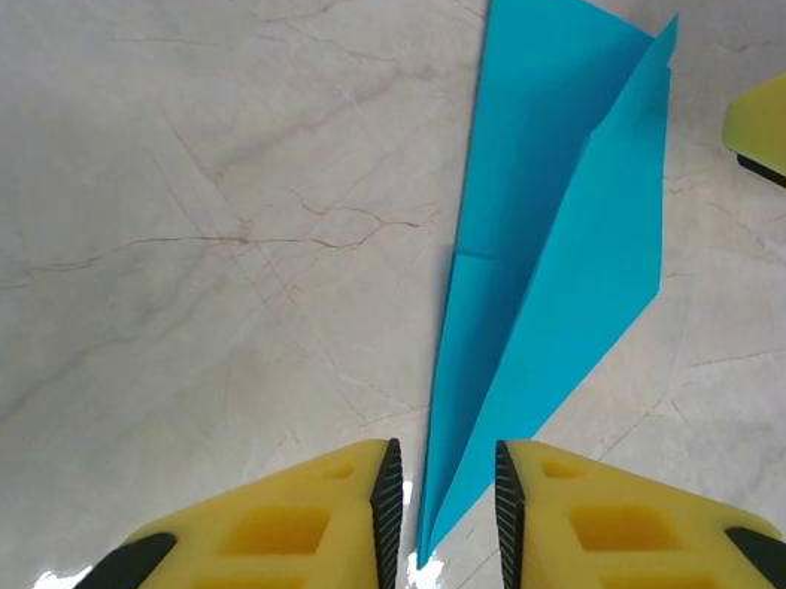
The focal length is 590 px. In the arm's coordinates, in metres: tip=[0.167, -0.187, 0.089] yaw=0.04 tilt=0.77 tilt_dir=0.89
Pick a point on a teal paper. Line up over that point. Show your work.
Teal paper: pixel (557, 261)
Going straight down, the gripper lands at: (293, 404)
Offset right in the image ≈ 0.092 m
Offset up in the image ≈ 0.040 m
Image right, in the arm's axes = (cos(yaw), sin(yaw)) = (cos(0.04), sin(0.04)) = (0.999, 0.040)
Image up, in the arm's axes = (-sin(yaw), cos(yaw)) = (-0.040, 0.999)
Move = offset right × image right + offset up × image up = 0.092 × (0.999, 0.040) + 0.040 × (-0.040, 0.999) = (0.090, 0.044) m
New position = tip + move = (0.167, -0.187) + (0.090, 0.044) = (0.257, -0.143) m
Length of the move = √(0.090² + 0.044²) = 0.100 m
Already lined up (within 0.02 m)? 0.100 ≥ 0.02, so no
